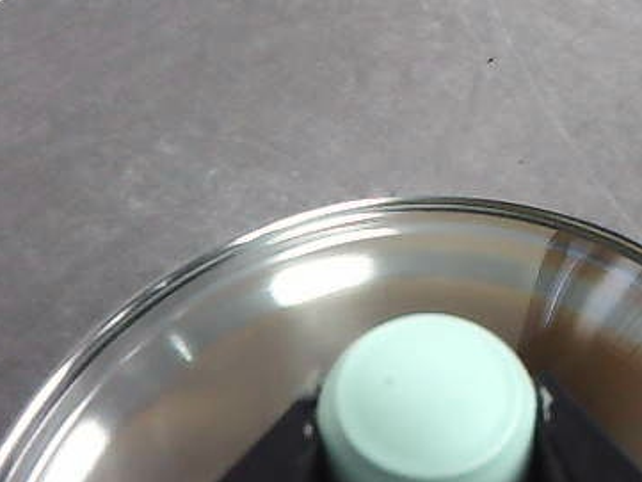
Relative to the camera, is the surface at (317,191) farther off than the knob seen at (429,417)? Yep.
